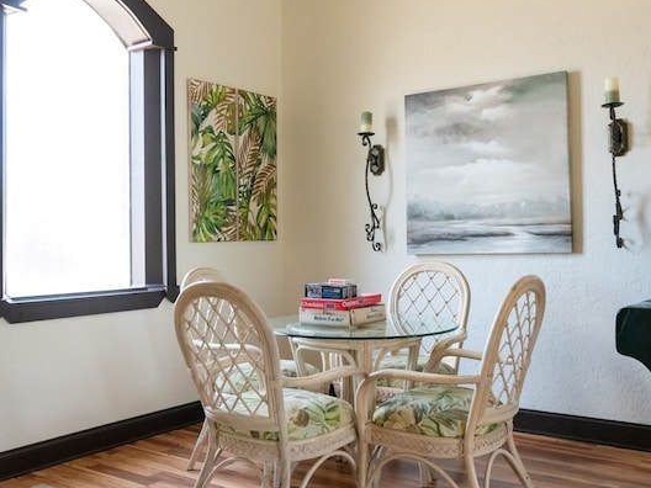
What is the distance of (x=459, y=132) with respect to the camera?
145 inches

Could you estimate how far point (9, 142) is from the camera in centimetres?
307

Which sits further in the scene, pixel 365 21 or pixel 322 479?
pixel 365 21

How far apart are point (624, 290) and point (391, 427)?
1.68 meters

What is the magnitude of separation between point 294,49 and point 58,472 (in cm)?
295

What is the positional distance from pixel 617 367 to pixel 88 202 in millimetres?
2850

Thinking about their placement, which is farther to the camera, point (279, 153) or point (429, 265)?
point (279, 153)

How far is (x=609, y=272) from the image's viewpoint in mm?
3283

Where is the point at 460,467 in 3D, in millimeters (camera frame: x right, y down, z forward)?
(619, 1026, 3005)

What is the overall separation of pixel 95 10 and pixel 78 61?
0.31m

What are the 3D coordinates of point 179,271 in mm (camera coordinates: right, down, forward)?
(-839, 159, 3729)

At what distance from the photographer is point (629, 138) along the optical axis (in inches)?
127

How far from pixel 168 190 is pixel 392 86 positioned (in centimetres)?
149

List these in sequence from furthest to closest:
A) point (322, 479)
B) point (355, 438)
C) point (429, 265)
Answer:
point (429, 265)
point (322, 479)
point (355, 438)

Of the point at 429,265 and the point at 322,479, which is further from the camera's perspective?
the point at 429,265

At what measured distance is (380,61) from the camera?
4037 mm

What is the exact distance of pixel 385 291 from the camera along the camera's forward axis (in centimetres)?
402

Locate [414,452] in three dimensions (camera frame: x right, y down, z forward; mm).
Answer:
(294, 687, 2154)

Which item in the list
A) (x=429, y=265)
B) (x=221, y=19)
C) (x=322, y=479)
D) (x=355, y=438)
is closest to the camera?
(x=355, y=438)

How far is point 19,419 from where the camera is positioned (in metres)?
2.94

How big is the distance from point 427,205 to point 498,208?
1.40 feet

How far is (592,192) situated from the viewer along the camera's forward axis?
131 inches

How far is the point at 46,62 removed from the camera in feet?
10.7
